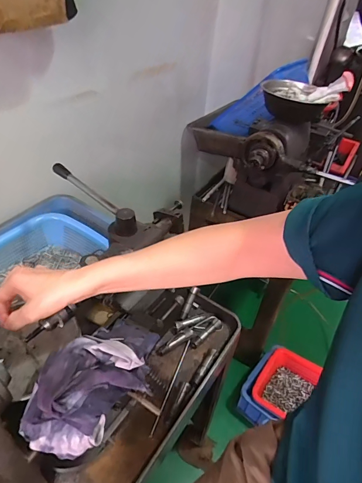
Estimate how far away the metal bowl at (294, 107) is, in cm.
85.1
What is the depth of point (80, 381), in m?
0.375
